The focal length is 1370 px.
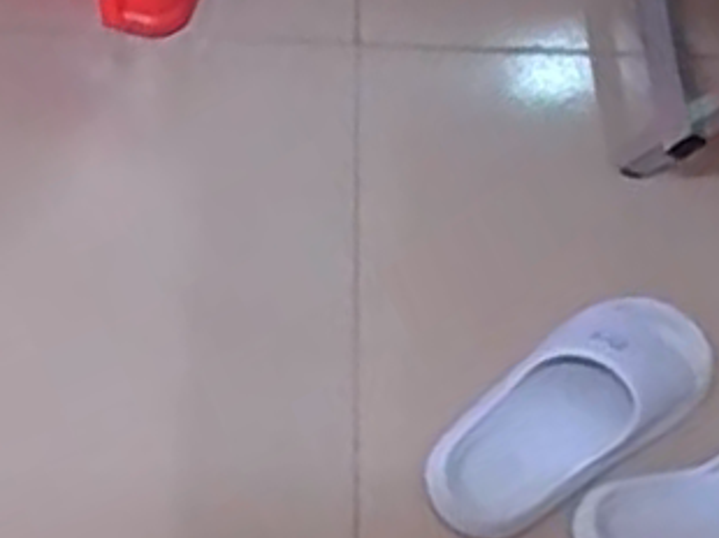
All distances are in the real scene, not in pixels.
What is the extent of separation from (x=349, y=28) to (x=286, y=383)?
34.0 cm

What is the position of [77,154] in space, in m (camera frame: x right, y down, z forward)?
(-0.230, -0.093, 1.110)

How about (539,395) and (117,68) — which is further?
(117,68)

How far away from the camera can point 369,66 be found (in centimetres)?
115.8

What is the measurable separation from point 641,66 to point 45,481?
24.11 inches

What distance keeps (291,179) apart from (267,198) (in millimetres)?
25

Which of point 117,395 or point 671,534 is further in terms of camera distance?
point 117,395

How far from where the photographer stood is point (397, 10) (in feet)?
4.028

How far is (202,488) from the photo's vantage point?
1.011 m

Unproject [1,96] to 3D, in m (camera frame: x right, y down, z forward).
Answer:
(-0.294, -0.141, 1.109)

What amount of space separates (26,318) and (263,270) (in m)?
0.189

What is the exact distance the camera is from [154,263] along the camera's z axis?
107.7 centimetres

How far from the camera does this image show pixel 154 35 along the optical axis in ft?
3.722

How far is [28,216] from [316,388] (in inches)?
11.14

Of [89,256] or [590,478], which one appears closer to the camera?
[590,478]

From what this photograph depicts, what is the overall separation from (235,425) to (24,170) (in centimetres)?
28.7

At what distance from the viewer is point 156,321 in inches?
41.68

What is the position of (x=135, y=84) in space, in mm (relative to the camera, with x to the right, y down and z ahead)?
(-186, -153, 1126)

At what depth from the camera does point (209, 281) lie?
1068 mm

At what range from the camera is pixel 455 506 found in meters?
0.941

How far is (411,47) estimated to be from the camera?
116.4 centimetres
